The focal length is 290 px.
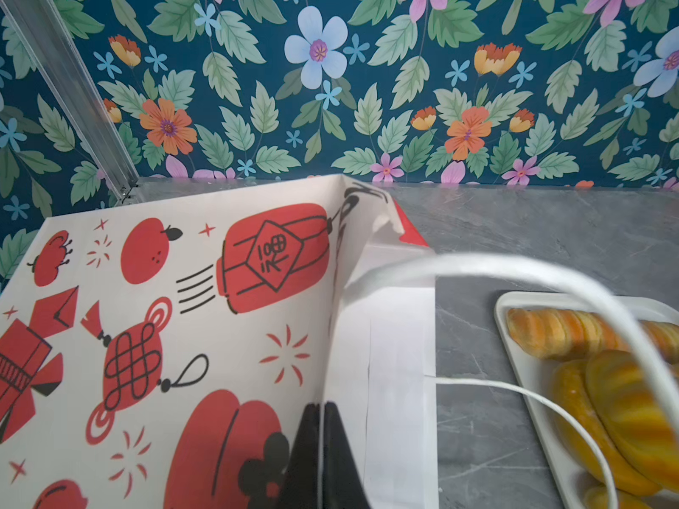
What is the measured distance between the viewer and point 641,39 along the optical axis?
1.344ft

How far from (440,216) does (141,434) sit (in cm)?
43.6

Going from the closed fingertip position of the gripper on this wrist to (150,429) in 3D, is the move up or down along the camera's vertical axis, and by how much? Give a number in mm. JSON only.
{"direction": "down", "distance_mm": 22}

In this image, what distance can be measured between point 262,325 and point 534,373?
1.002 ft

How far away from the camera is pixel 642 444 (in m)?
0.217

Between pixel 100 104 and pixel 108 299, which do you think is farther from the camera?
pixel 100 104

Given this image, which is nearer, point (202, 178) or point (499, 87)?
point (499, 87)

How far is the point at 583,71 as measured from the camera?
43.2cm

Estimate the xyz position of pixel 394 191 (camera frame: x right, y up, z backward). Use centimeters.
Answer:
(9.0, 9.9, -49.2)

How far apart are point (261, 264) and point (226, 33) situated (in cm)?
37.9

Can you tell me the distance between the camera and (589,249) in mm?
433

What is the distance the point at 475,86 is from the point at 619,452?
0.432 metres

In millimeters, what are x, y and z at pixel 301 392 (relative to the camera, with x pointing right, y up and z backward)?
(-15, -51, -110)

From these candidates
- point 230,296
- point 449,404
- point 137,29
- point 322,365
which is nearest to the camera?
point 322,365

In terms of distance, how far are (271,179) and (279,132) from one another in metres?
0.084

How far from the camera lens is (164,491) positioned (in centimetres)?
11.0

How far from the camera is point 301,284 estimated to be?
0.431ft

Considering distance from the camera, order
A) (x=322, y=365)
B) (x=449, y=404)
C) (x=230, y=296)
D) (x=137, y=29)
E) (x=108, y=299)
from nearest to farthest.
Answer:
1. (x=322, y=365)
2. (x=230, y=296)
3. (x=108, y=299)
4. (x=449, y=404)
5. (x=137, y=29)

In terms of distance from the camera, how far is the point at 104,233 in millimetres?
196

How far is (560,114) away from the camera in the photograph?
1.547 ft

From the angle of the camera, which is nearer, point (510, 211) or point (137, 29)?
point (137, 29)

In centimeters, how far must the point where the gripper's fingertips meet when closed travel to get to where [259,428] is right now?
3.3

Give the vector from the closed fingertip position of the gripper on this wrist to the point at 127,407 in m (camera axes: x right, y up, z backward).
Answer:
(-0.098, -0.018, -0.038)

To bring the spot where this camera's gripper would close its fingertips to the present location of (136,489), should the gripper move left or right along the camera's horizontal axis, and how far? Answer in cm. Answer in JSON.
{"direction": "left", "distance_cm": 7.9}

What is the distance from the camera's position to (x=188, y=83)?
411 millimetres

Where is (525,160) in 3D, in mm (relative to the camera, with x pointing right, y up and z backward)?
(326, 155, -523)

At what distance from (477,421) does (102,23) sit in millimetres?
621
